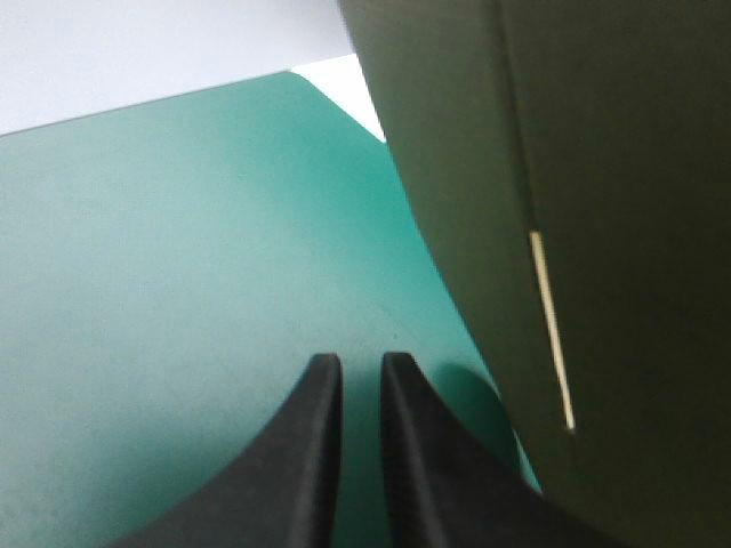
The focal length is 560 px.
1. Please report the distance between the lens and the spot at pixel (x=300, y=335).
That's 527 millimeters.
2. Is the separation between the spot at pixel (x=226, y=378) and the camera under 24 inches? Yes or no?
yes
